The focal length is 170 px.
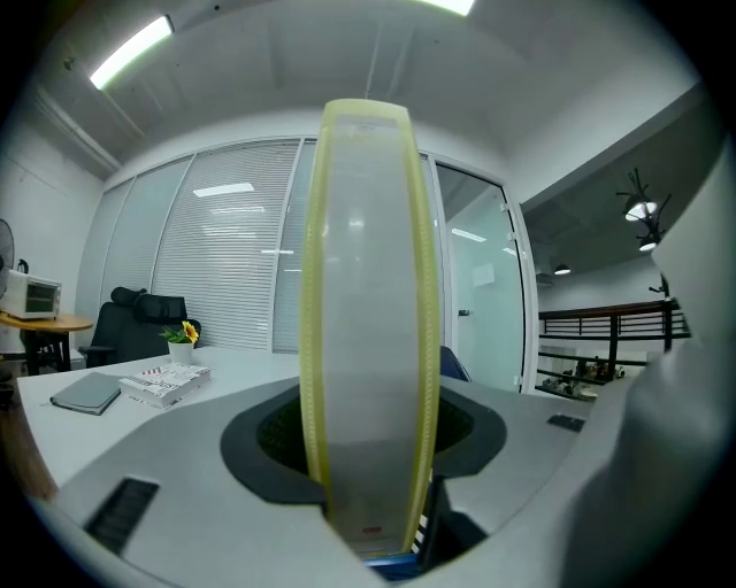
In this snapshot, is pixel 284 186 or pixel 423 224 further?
pixel 284 186

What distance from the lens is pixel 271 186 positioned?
102.5cm

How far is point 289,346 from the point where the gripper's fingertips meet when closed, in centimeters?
96.6

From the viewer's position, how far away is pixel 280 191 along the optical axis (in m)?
1.030

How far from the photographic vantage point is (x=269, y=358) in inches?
29.55

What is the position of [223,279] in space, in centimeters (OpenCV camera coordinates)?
(-88.7, -7.8, 90.7)

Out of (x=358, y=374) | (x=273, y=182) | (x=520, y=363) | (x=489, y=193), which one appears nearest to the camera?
(x=358, y=374)

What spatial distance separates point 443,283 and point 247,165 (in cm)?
171.5

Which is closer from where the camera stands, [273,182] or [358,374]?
[358,374]

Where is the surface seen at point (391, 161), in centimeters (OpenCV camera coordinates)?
(1.4, -7.2, 8.2)

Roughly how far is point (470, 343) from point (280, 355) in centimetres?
200.5

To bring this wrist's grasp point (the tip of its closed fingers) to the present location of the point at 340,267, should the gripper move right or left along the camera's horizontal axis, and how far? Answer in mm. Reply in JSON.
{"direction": "left", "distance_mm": 18}

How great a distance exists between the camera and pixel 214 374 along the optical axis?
453 millimetres

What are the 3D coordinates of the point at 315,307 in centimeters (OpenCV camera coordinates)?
(-2.0, 0.6, 6.9)

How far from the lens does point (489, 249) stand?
1620mm

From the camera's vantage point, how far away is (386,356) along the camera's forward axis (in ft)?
0.221

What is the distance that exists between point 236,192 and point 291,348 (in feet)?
3.841

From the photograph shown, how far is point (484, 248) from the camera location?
5.495 ft

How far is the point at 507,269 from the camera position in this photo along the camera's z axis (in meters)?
1.438

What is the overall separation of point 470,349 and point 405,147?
7.466 feet

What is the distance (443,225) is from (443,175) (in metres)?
0.663

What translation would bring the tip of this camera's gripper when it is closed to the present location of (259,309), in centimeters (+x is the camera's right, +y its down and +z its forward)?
(-63.1, 5.0, 81.2)

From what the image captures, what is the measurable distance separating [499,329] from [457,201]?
1438 mm

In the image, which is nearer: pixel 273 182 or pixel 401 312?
pixel 401 312

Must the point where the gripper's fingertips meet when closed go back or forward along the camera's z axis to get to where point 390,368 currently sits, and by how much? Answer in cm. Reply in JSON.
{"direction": "back", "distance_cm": 4.3}

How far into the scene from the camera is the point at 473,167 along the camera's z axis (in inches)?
52.35

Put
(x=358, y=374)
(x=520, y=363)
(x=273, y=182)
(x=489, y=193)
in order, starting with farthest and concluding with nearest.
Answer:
(x=489, y=193), (x=520, y=363), (x=273, y=182), (x=358, y=374)
